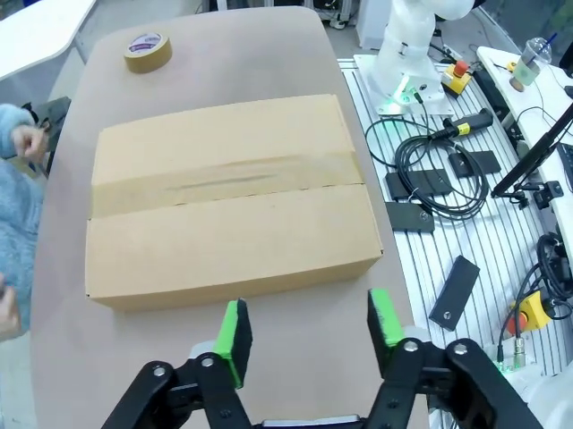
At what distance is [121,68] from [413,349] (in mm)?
776

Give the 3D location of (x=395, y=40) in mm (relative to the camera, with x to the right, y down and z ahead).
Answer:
(252, -406, 634)

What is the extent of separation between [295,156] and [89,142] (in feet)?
1.36

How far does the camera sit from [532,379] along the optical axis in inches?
14.41

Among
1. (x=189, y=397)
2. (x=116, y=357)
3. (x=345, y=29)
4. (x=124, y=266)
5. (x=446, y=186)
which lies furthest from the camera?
(x=345, y=29)

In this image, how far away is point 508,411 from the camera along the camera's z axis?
60 mm

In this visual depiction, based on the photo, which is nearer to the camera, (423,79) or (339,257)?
(339,257)

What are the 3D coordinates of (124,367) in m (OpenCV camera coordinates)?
(-0.225, 0.210, 0.382)

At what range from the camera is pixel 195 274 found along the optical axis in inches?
13.42

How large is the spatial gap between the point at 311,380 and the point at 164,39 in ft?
2.28

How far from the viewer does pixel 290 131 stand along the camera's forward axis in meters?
0.42

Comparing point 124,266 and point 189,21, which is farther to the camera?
point 189,21

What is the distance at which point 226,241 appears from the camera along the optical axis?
35.7 cm

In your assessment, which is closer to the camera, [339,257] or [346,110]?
[339,257]

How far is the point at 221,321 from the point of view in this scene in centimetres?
41.7

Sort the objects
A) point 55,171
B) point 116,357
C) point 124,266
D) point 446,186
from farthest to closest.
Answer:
point 446,186 > point 55,171 > point 116,357 > point 124,266

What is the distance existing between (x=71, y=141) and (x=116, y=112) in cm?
11.1

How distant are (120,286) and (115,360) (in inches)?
5.76

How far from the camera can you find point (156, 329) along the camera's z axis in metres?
0.41

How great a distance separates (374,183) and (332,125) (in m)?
0.14

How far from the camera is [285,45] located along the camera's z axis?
0.66 meters

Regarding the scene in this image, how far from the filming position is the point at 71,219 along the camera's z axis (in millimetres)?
469

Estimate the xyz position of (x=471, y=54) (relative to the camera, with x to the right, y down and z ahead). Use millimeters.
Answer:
(1516, -1334, 2087)
